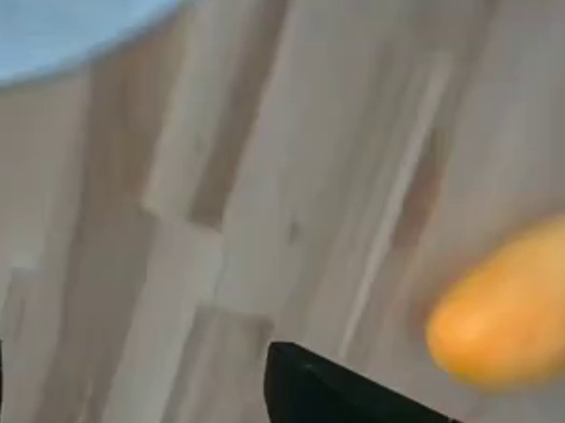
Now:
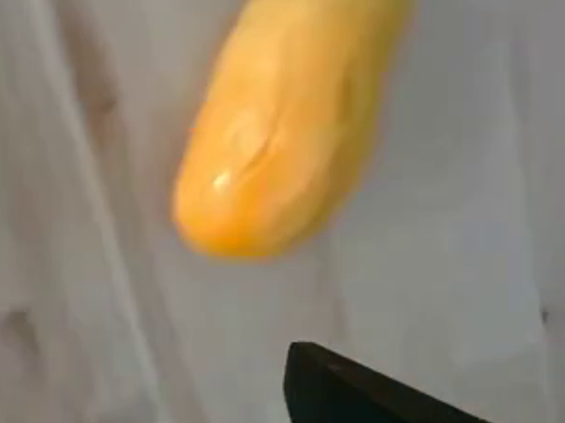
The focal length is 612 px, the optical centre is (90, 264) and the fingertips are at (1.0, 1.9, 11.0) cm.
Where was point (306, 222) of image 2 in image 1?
[520, 378]
